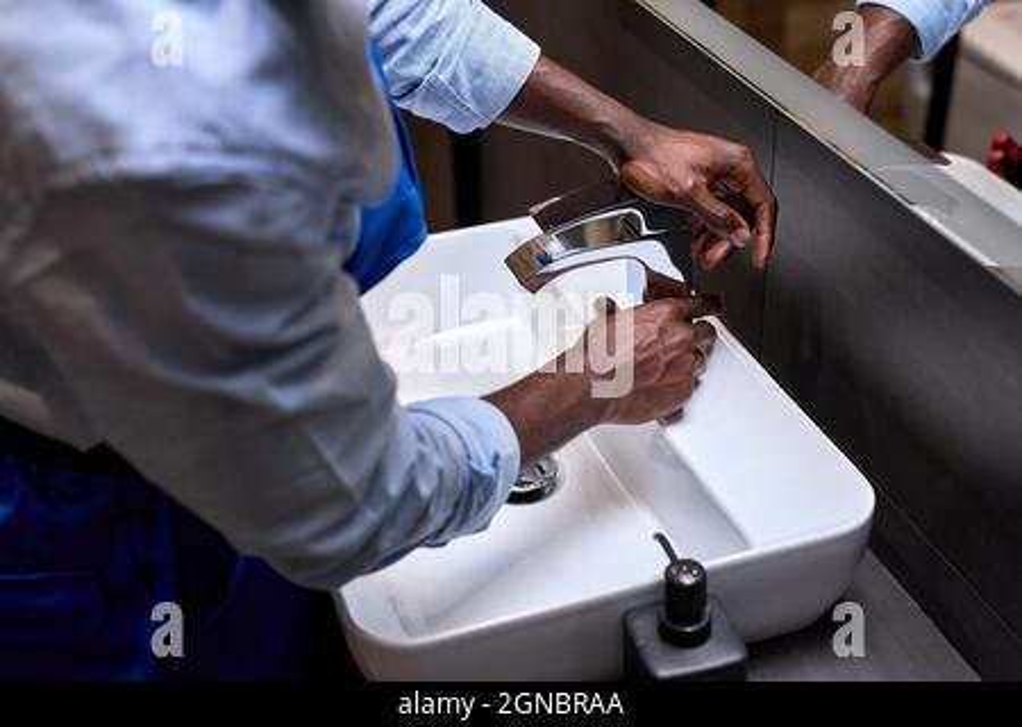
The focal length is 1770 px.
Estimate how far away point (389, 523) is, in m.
1.090
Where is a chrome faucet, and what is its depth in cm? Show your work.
Location: (596, 232)
Edge pixels: (507, 257), (691, 214)
Apparent span = sqrt((691 - 507)**2 + (257 - 214)**2) = 189 px
Real span ~ 14.7 cm
Distance = focal length * real span / apparent span = 1770 * 14.7 / 189 = 137.7 cm
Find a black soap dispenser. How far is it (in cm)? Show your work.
Location: (682, 632)
Edge pixels: (657, 535), (696, 680)
Apparent span = sqrt((696 - 657)**2 + (680 - 535)**2) = 150 px
Real span ~ 10.0 cm
Distance = focal length * real span / apparent span = 1770 * 10.0 / 150 = 118.0 cm
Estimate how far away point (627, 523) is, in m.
1.392
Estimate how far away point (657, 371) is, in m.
1.310
